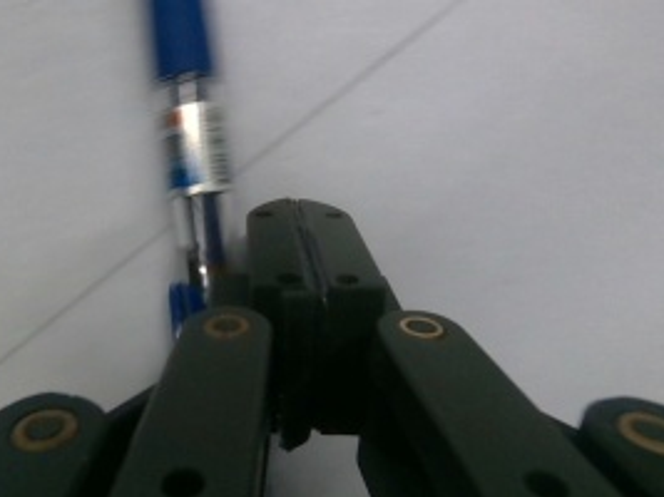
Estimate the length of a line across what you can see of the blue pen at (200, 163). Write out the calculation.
Actual size: about 1.1 cm
Endpoints: (168, 166), (227, 162)
Apparent size = sqrt((227 - 168)^2 + (166 - 162)^2) = 59 px
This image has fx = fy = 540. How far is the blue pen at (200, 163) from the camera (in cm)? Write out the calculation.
Distance from the camera = focal length * actual size / apparent size = 540 * 1.1 / 59 = 10.1 cm
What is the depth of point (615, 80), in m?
0.11
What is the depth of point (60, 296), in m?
0.10
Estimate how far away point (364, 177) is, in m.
0.11
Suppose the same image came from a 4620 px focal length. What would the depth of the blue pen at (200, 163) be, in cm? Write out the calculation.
Distance from the camera = focal length * actual size / apparent size = 4620 * 1.1 / 59 = 86.1 cm
